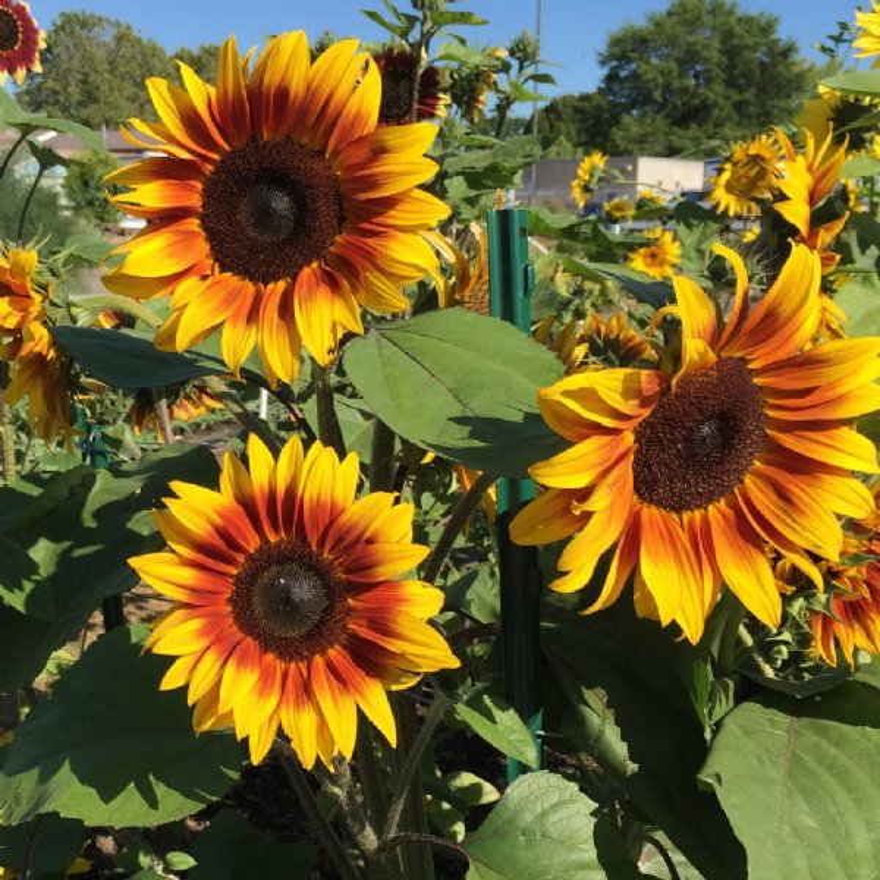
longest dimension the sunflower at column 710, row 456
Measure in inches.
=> It's 6.6 inches long.
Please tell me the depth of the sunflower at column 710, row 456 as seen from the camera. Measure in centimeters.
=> It's 62.4 centimeters away.
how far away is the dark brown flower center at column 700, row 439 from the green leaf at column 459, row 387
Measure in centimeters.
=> I get 10.1 centimeters.
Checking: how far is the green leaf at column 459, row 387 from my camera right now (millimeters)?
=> Roughly 615 millimeters from the viewpoint.
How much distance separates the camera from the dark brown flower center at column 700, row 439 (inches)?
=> The camera is 24.1 inches from the dark brown flower center at column 700, row 439.
